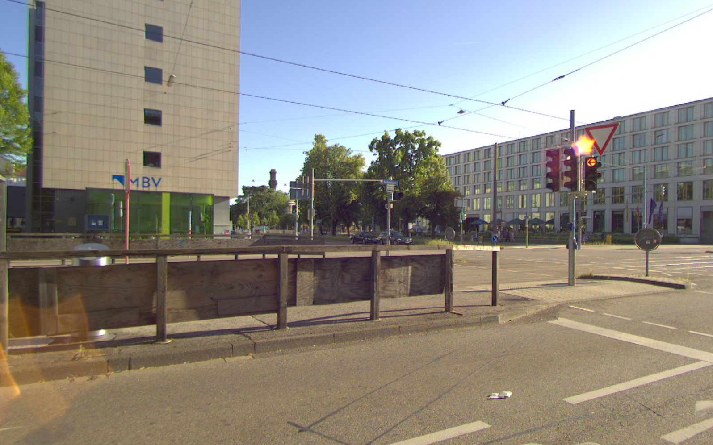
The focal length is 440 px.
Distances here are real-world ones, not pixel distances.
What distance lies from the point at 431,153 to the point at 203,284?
65034 millimetres

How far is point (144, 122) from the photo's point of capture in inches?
1425

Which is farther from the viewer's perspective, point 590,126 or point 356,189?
point 356,189

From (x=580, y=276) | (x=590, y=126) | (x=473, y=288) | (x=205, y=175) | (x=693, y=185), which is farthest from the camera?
(x=693, y=185)

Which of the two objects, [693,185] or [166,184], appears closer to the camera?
[166,184]

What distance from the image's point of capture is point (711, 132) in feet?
227

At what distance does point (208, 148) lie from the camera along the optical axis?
126 ft

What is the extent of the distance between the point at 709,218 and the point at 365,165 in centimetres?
5653

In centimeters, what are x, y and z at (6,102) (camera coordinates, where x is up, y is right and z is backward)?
(718, -2172, -2823)

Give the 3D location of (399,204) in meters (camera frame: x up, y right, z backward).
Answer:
(2.68, 6.54, -66.73)

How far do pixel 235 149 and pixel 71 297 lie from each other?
3645cm

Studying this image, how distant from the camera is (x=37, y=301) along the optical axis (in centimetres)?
461

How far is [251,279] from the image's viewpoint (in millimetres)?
5657

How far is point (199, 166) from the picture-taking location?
1500 inches

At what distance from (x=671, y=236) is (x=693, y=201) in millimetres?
9233

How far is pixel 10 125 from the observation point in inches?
1119

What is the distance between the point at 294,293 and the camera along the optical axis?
233 inches

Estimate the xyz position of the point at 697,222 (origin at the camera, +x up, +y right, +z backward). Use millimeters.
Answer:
(53, 56599, -71060)

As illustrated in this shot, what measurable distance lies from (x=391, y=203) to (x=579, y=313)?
209 feet

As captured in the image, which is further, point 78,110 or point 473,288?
point 78,110

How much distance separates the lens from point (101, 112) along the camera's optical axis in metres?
34.8

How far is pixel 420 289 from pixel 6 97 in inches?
1261

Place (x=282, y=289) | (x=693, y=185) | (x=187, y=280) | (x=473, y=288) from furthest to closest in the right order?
(x=693, y=185)
(x=473, y=288)
(x=282, y=289)
(x=187, y=280)
